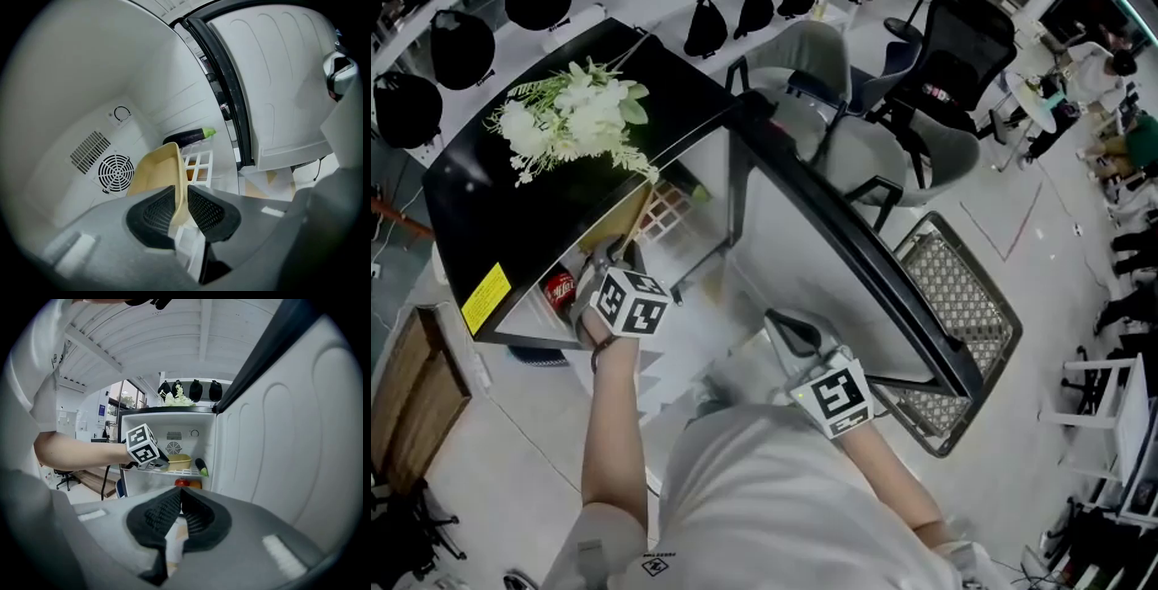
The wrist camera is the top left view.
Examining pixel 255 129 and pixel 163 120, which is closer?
pixel 255 129

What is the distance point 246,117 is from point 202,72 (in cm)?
13.8

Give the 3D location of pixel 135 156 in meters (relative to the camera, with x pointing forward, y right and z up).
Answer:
(0.206, -0.119, -0.030)

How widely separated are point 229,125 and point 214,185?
21.4 cm

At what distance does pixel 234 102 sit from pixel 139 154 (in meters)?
0.262

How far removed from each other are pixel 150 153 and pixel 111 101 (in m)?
0.174

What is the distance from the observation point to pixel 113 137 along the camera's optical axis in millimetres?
171

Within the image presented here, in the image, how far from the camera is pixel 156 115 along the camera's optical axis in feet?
0.769

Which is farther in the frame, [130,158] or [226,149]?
[226,149]

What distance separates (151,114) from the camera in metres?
0.237

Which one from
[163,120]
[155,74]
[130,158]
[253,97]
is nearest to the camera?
[253,97]

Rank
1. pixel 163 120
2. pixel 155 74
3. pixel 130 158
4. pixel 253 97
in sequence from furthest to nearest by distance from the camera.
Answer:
pixel 163 120, pixel 130 158, pixel 155 74, pixel 253 97

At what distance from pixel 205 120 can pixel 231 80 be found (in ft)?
0.352

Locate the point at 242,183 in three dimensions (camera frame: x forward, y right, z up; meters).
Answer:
(0.269, 0.233, -0.148)

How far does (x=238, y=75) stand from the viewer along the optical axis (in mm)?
113

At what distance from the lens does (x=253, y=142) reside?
199 millimetres

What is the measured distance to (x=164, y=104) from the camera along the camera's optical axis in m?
0.207

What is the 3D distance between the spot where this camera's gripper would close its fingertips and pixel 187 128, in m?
0.163

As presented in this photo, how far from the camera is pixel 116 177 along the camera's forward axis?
15.3 centimetres

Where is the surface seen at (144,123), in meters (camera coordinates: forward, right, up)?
(0.248, -0.113, 0.064)

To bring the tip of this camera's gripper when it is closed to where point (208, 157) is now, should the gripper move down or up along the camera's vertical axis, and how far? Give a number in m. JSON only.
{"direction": "up", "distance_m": 0.025}

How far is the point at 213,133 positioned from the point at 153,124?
181mm

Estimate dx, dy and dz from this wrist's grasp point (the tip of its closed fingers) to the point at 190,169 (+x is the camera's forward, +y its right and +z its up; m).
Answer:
(0.067, 0.011, 0.001)

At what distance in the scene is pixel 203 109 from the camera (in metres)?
0.189

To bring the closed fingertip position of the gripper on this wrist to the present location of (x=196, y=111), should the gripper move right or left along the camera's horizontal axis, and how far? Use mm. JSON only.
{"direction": "right", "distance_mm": 29}

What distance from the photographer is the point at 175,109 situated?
208mm
